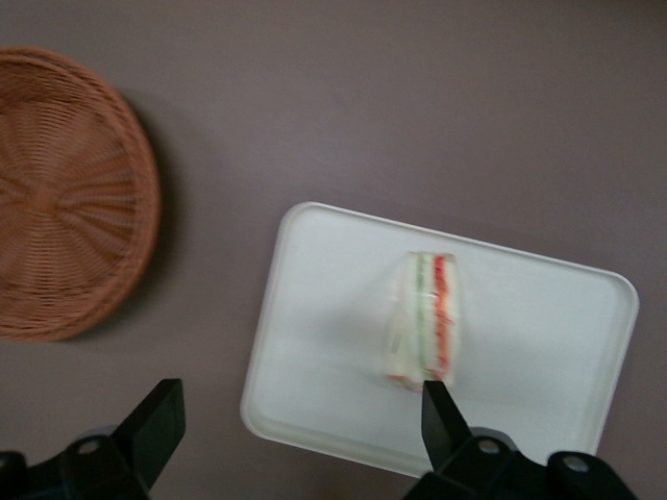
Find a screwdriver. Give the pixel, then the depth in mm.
This image doesn't seem to have a screwdriver in it.
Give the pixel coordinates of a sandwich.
(422, 318)
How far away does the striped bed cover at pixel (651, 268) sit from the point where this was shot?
The camera can't see the striped bed cover from here.
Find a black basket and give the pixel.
This image doesn't seem to have a black basket in it.
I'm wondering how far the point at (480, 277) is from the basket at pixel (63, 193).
A string stretched from the basket at pixel (63, 193) to the point at (480, 277) would measure 460 millimetres.
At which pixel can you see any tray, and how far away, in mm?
(542, 344), 430 millimetres
